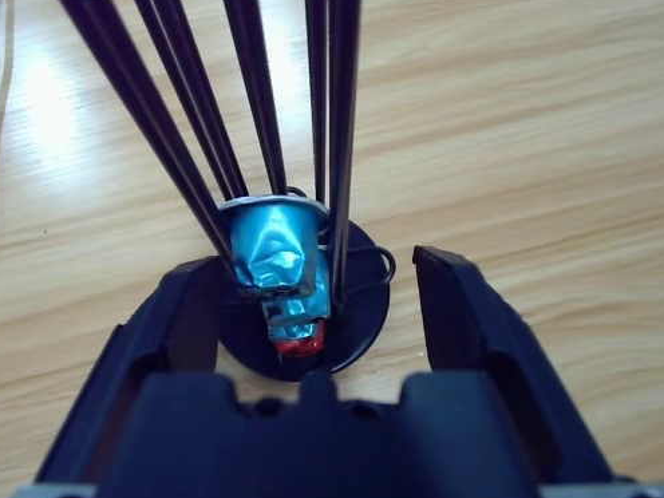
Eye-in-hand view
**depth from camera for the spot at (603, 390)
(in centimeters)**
22.6 cm

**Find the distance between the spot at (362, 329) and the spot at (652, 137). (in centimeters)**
26.0 cm

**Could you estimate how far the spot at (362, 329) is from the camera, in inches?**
9.0 in

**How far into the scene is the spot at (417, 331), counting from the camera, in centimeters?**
23.7 cm

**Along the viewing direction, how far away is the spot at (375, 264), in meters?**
0.247 m

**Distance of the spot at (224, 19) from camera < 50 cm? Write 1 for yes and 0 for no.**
1

